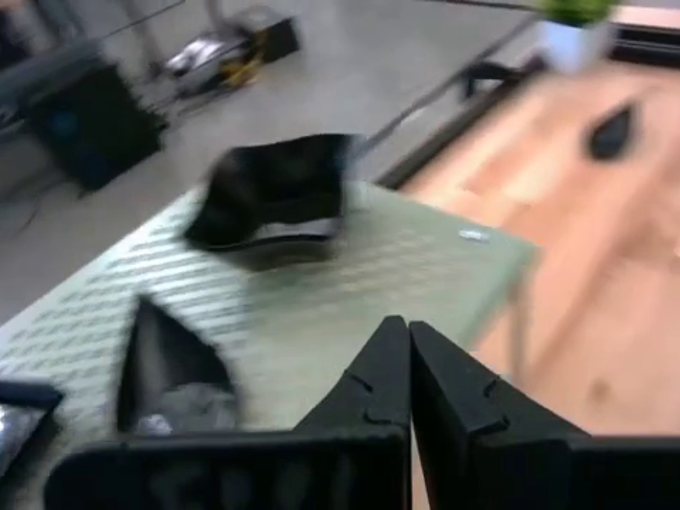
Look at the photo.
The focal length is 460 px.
Input: Along the viewing direction, how far away is the point at (495, 150)?
Output: about 0.53 meters
Input: Along the viewing direction, how far away is the point at (3, 206)?
Output: about 2.61 meters
Input: Along the viewing direction, how far away is the point at (264, 47)?
Output: about 3.10 meters
Input: Along the viewing direction, how far away is the point at (218, 196)?
Output: about 0.27 meters
Input: Along the viewing direction, how far away is the point at (82, 217)?
Output: about 2.34 meters
Input: Along the viewing direction, how far away is the point at (275, 44)?
Output: about 3.14 meters
